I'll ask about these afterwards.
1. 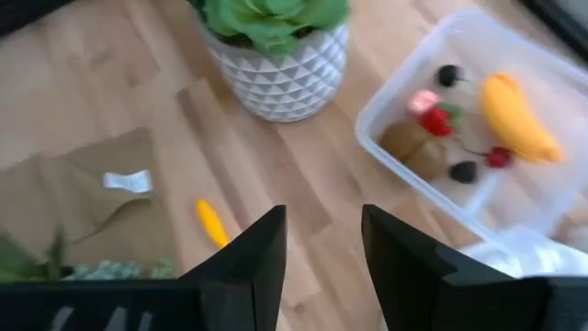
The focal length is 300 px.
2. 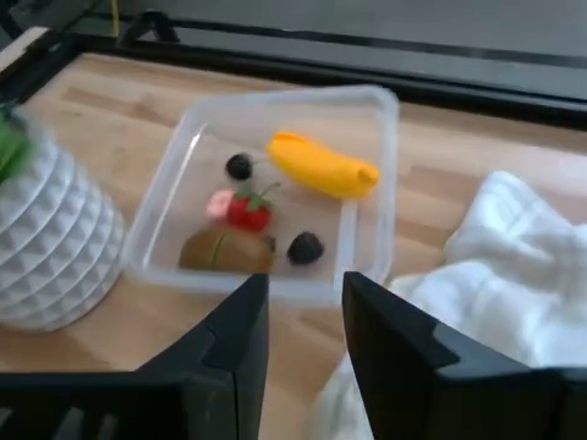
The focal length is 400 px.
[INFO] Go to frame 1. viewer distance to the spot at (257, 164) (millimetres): 327
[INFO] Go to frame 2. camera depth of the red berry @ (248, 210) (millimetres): 296
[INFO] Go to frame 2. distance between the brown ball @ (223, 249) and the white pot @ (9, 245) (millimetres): 131
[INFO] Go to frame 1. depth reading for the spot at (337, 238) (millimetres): 299
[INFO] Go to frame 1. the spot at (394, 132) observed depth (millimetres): 276
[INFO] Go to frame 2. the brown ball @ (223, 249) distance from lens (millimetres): 262
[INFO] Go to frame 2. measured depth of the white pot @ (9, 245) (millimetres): 233
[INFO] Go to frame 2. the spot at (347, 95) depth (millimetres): 295
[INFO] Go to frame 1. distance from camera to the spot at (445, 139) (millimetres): 313
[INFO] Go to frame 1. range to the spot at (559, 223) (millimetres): 283
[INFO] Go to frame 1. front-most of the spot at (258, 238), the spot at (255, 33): spot at (258, 238)
